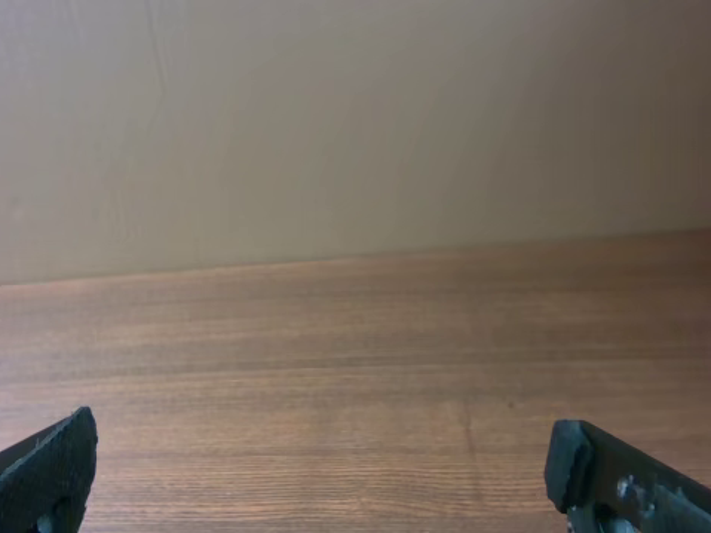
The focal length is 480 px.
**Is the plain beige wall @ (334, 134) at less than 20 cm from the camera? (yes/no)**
no

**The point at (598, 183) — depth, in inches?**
about 23.5 in

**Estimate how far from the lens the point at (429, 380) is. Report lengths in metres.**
about 0.400 m

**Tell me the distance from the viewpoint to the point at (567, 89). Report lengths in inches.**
about 21.6 in

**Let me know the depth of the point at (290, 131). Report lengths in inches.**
about 22.2 in

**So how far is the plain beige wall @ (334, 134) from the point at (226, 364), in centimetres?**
about 29.3 cm

